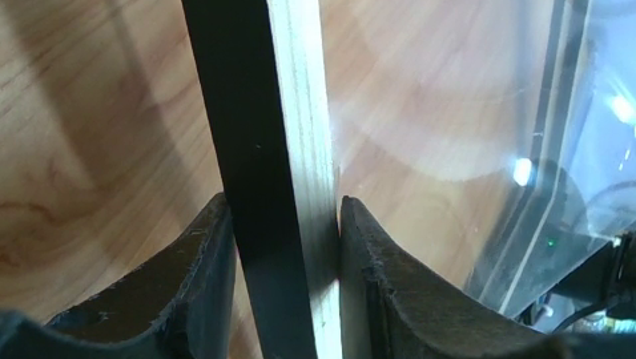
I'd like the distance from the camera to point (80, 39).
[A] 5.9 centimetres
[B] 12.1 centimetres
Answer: [B]
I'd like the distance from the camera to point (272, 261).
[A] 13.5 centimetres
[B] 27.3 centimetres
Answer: [A]
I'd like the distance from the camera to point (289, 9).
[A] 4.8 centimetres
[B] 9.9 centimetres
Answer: [B]
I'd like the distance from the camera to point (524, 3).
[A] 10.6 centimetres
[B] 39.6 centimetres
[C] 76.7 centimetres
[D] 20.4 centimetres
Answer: [B]
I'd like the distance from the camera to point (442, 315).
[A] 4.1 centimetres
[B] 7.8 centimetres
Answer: [B]
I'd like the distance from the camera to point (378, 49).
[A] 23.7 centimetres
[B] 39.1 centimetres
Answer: [A]
